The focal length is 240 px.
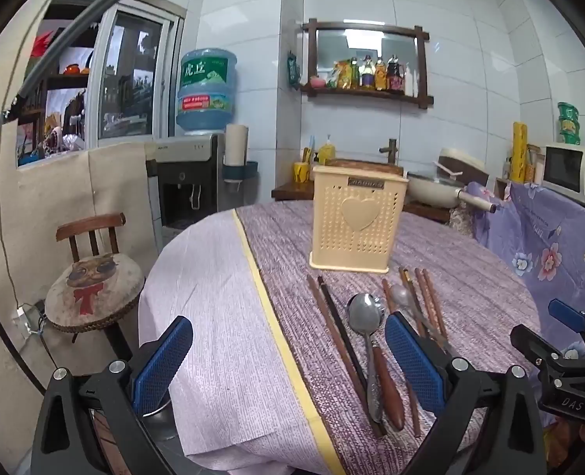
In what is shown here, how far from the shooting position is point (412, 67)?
1004mm

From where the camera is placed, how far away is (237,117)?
1.025 meters

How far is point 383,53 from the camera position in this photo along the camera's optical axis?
1022 mm

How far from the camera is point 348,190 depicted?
0.324 meters

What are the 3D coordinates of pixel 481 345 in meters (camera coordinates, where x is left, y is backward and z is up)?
(-0.230, -0.199, -0.127)

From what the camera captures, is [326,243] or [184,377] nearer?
[184,377]

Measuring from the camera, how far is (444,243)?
508 millimetres

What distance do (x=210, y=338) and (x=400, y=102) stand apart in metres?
1.444

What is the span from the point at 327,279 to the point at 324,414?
21.5 cm

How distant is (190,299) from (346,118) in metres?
1.313

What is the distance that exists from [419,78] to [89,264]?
5.655ft

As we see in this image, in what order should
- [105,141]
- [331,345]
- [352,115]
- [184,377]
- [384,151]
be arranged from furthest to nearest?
1. [352,115]
2. [384,151]
3. [105,141]
4. [331,345]
5. [184,377]

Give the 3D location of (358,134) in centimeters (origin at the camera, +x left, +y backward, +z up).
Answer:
(-38.3, -125.6, 59.5)

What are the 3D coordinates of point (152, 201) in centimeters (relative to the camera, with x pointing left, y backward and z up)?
(64.0, -95.9, 17.2)

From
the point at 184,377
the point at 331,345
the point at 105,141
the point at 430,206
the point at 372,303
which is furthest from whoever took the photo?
the point at 430,206

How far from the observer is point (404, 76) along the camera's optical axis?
3.218 ft

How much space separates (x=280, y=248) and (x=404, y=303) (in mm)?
240

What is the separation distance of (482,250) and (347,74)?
1.119m

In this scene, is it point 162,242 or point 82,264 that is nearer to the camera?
point 82,264

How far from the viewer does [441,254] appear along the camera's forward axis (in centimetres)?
44.9

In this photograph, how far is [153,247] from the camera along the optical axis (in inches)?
39.17

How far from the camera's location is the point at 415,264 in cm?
39.7
